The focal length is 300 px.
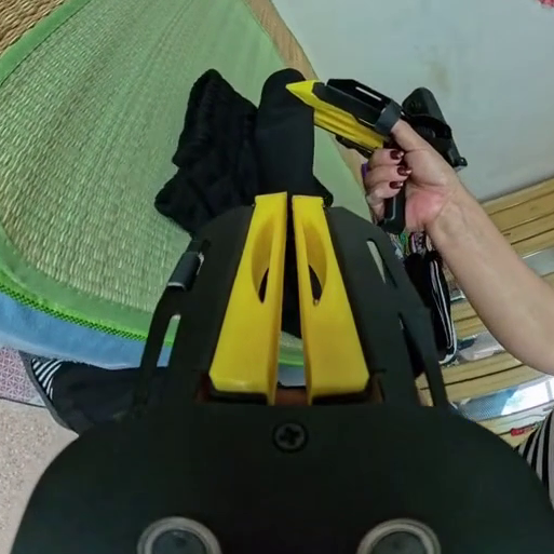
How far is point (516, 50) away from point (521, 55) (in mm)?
49

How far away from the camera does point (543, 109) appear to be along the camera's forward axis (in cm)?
107.8

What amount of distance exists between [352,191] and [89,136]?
0.971m

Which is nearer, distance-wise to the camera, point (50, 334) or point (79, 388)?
point (50, 334)

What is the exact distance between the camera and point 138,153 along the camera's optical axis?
0.249m

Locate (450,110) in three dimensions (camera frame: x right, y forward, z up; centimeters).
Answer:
(85.0, 116.6, 76.7)

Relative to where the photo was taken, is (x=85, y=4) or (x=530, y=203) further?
(x=530, y=203)

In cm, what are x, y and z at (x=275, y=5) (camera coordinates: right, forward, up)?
(-1.4, 75.4, 90.0)

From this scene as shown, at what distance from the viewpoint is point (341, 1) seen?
72.8cm

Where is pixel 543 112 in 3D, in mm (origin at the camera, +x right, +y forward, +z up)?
(1489, 1101, 816)

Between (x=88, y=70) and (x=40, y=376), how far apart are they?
2.200ft

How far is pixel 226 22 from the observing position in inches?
17.46

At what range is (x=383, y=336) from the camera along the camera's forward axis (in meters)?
0.074

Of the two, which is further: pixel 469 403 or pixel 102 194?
pixel 469 403

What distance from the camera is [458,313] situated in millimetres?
1824

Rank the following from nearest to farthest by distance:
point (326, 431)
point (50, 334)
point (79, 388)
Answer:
point (326, 431) → point (50, 334) → point (79, 388)

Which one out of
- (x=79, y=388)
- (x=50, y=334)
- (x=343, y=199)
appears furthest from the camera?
(x=343, y=199)

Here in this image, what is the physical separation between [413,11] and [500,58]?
510 millimetres

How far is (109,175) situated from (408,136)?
0.911 ft

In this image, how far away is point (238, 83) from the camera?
446 mm

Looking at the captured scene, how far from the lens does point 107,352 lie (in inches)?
9.04

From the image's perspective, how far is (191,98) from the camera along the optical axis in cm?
31.5

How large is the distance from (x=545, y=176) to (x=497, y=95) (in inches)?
43.06
